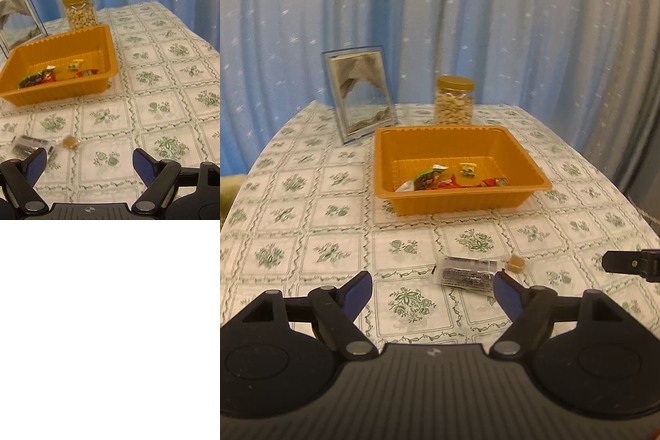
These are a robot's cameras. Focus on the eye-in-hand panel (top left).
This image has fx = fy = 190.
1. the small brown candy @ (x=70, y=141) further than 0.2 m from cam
Yep
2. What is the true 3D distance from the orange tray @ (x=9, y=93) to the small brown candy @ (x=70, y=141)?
0.159 m
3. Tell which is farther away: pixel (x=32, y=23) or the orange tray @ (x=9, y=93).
Pixel (x=32, y=23)
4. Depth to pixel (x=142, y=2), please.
0.738 m
